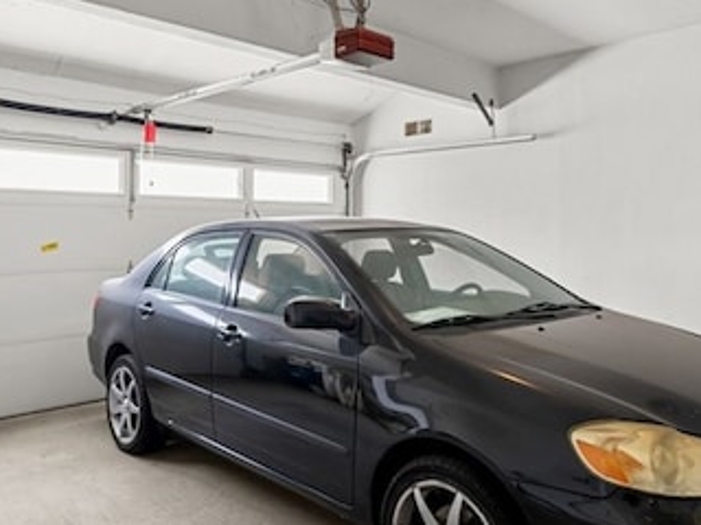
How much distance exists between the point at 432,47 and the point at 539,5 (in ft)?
3.12

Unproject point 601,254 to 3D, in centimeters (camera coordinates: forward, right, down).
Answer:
(467, 196, -7)

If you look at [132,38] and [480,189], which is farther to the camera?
[480,189]

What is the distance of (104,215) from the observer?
4.95m

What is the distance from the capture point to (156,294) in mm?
3287

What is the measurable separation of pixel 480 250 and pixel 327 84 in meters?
3.13

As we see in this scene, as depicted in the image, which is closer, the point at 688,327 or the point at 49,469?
the point at 49,469

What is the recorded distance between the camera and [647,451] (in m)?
1.54

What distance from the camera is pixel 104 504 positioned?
2.99 m

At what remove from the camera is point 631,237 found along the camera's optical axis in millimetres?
4493

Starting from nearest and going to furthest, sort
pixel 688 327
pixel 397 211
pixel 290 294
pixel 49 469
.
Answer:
pixel 290 294, pixel 49 469, pixel 688 327, pixel 397 211

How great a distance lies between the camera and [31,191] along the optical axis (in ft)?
15.0

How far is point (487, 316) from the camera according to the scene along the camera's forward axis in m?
2.28

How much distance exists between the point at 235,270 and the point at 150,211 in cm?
263

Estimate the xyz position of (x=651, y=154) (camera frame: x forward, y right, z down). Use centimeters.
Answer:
(435, 221, -80)

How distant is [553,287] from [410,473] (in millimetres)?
1227

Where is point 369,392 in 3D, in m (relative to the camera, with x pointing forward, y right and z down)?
(2.07, 0.07, 0.42)

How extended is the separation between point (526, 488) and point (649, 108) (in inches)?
143

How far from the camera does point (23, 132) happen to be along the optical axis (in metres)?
4.50

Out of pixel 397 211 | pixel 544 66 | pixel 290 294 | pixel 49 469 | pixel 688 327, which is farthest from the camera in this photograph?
pixel 397 211

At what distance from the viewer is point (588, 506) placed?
1.52 m

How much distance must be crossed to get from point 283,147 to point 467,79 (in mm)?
1978

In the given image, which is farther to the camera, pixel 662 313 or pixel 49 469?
pixel 662 313
